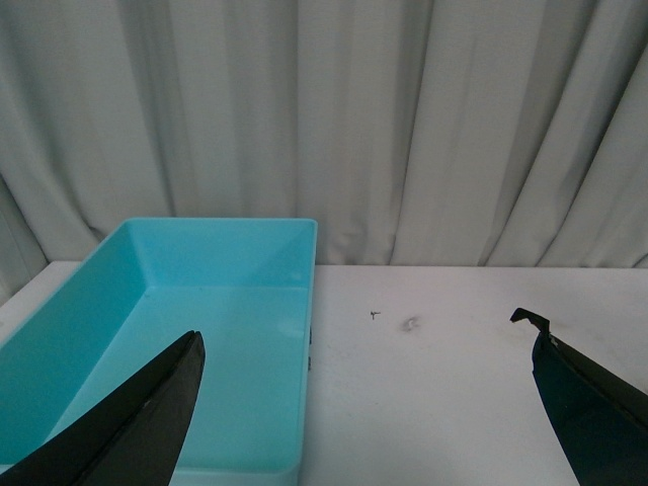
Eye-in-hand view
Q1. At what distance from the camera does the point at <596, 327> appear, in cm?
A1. 49.7 centimeters

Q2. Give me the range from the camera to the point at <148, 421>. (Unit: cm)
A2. 7.4 centimeters

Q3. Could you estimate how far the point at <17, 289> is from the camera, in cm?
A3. 54.2 centimeters

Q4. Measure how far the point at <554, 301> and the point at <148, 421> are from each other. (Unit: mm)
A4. 579 millimeters

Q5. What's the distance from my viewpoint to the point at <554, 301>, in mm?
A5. 539 millimeters

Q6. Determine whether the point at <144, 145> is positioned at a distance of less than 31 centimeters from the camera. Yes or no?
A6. no

